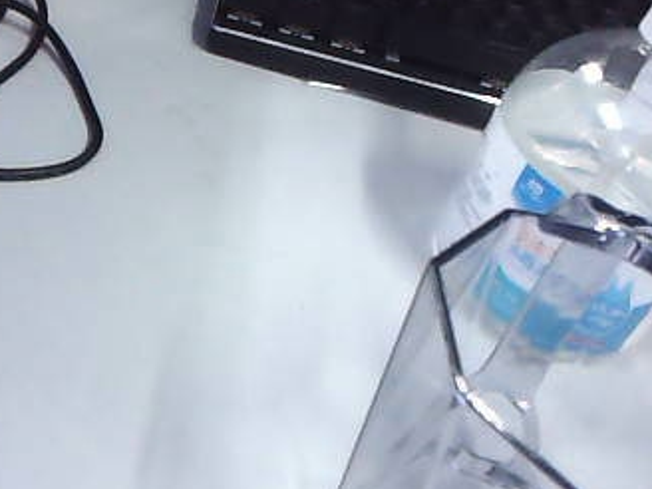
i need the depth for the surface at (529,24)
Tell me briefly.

43.0 cm or so.

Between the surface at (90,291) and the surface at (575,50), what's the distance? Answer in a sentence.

I'd say 17.3 cm.

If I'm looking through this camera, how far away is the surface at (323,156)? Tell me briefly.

Roughly 36.8 cm from the viewpoint.

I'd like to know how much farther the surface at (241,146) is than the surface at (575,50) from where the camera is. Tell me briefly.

Approximately 6.5 cm.

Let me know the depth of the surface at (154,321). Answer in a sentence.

The depth is 28.0 cm.

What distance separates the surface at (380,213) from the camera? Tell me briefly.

35.2 cm, roughly.

